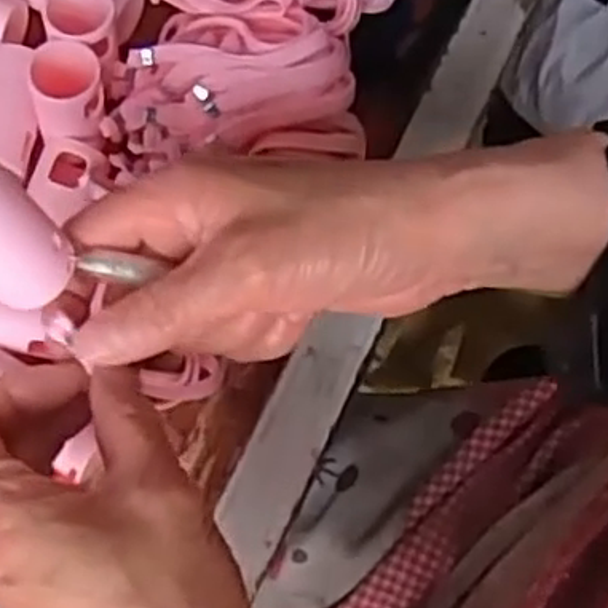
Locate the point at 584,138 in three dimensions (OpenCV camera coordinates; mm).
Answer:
(90, -54, 329)

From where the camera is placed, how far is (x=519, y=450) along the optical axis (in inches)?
18.45

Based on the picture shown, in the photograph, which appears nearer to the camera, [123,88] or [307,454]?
[307,454]

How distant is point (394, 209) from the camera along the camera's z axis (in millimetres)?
305

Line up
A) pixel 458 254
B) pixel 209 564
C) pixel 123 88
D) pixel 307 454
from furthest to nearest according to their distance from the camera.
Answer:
pixel 123 88
pixel 307 454
pixel 458 254
pixel 209 564

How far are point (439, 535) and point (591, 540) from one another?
10.7 centimetres

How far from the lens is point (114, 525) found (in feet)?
0.89

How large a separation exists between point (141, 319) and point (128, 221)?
0.04 m

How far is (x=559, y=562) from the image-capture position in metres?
0.36

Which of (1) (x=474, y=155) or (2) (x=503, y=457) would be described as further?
(2) (x=503, y=457)

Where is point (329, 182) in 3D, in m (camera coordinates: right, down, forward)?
(0.008, -0.038, 0.312)

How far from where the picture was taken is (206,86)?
0.43m

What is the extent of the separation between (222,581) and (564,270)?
155 millimetres

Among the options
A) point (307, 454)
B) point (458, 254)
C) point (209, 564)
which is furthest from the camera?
point (307, 454)

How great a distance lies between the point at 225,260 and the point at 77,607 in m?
0.10

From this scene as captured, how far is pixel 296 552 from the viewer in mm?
471

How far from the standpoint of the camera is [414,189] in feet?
1.02

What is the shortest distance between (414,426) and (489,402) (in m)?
0.04

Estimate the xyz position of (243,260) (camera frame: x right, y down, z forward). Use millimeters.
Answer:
(-18, -13, 297)

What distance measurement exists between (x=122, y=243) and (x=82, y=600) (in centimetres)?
12.0

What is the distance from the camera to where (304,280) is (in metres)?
0.30

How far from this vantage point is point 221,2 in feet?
1.48
